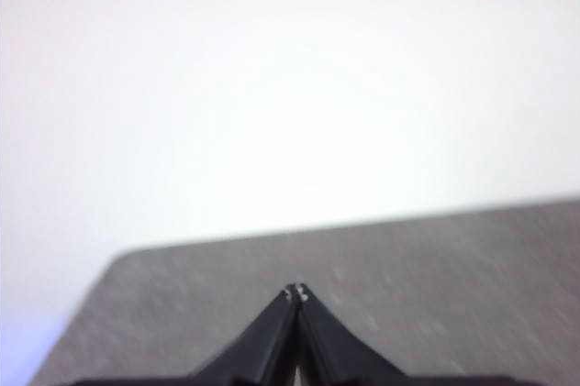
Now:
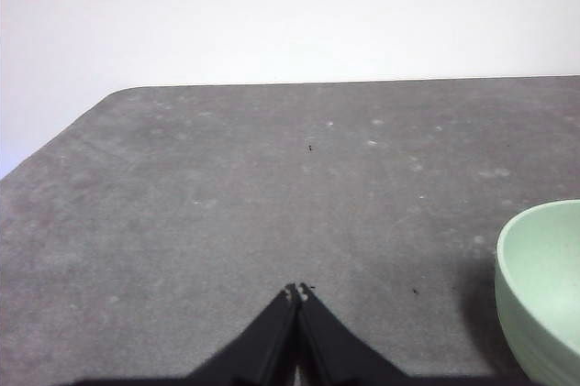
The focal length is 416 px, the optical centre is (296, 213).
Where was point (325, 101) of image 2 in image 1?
[296, 253]
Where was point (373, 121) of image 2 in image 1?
[335, 274]
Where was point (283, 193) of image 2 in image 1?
hidden
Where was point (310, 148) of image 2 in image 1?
hidden
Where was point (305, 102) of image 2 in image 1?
[279, 255]
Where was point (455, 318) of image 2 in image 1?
out of view
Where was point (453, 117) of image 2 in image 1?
[399, 265]
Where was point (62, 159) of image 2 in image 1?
[84, 345]
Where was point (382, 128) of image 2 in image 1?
[343, 282]
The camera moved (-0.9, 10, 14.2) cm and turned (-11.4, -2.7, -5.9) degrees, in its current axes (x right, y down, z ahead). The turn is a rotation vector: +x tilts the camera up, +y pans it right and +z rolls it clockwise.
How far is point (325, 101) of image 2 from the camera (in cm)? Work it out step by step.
In image 1: (296, 253)
Lens distortion: small
Without the rotation = (296, 253) rotated by (11.4, 2.7, 5.9) degrees = (316, 171)
Parallax in y = 171 - 101 = 70 px
Pixels from centre = 171 - 213 = -42 px
Depth = (focal length · move down - pixels from centre · move ahead) / parallax = (416 · 10 - (-42) · 14.2) / 70 = (4160 - (-596.4)) / 70 = 4756.4 / 70 = 67.9 cm
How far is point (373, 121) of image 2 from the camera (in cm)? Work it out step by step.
In image 1: (335, 274)
Lens distortion: small
Without the rotation = (335, 274) rotated by (11.4, 2.7, 5.9) degrees = (352, 196)
Parallax in y = 196 - 121 = 75 px
Pixels from centre = 196 - 213 = -17 px
Depth = (focal length · move down - pixels from centre · move ahead) / parallax = (416 · 10 - (-17) · 14.2) / 75 = (4160 - (-241.4)) / 75 = 4401.4 / 75 = 58.7 cm
